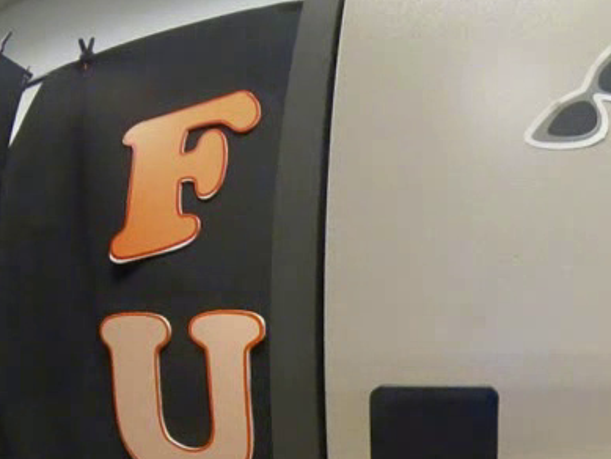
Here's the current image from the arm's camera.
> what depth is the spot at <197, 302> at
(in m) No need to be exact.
0.72 m
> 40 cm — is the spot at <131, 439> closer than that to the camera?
no
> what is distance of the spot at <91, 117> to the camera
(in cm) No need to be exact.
97 cm
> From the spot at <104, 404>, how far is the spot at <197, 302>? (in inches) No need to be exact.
10 in
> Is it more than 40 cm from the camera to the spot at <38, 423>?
yes
